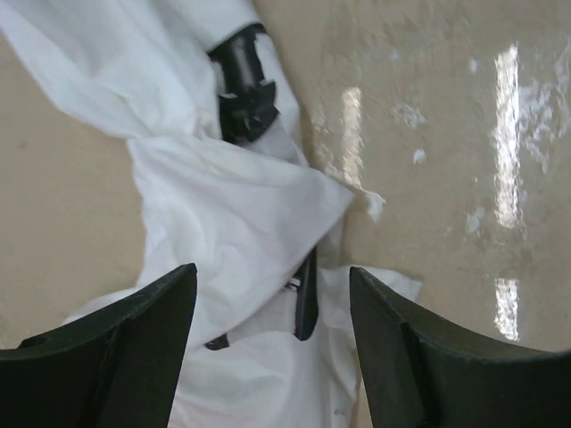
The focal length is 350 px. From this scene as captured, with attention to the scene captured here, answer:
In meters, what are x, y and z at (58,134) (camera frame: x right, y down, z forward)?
(-0.247, -0.088, 0.365)

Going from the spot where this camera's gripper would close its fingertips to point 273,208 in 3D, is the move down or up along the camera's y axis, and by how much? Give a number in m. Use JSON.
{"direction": "up", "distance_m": 0.030}

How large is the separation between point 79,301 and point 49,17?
0.870 ft

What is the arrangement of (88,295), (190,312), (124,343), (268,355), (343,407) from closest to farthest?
(124,343) < (190,312) < (268,355) < (343,407) < (88,295)

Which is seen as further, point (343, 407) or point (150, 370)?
point (343, 407)

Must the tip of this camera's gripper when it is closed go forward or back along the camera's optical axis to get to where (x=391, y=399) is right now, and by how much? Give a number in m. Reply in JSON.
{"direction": "back", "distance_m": 0.058}

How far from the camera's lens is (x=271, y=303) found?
24.4cm

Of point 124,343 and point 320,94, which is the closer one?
point 124,343

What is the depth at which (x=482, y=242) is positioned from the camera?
0.236m

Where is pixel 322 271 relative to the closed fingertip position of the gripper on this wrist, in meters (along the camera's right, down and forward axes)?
(0.031, 0.015, 0.105)

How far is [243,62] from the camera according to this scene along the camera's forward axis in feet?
0.877

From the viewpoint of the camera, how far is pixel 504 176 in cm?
23.0

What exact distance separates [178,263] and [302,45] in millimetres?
195

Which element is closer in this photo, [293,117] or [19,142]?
[293,117]

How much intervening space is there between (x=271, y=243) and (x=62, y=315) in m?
0.291

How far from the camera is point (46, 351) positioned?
0.061m

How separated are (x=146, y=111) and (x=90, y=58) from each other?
0.210 ft

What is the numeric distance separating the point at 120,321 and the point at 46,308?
0.379 m

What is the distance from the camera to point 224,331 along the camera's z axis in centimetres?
24.8

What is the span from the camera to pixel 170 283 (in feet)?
0.385

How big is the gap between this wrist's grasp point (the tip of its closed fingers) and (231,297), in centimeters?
9.8

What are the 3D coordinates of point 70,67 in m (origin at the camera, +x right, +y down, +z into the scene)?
(-0.179, -0.121, 0.279)

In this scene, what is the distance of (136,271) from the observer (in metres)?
0.334

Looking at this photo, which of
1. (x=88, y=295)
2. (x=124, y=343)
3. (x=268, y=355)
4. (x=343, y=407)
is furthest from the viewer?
(x=88, y=295)

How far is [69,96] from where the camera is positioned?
28.3 centimetres

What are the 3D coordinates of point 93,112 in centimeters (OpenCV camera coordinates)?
(-16.4, -8.6, 28.5)

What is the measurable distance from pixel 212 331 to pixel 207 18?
0.244 meters
